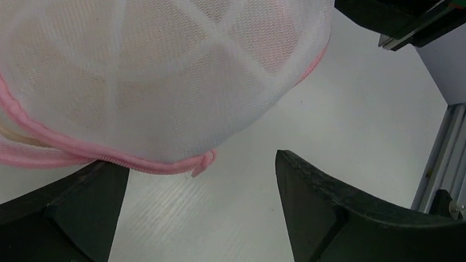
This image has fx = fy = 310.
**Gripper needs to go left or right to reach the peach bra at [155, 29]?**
Left, as far as I can tell.

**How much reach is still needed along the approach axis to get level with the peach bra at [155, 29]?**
Around 17 millimetres forward.

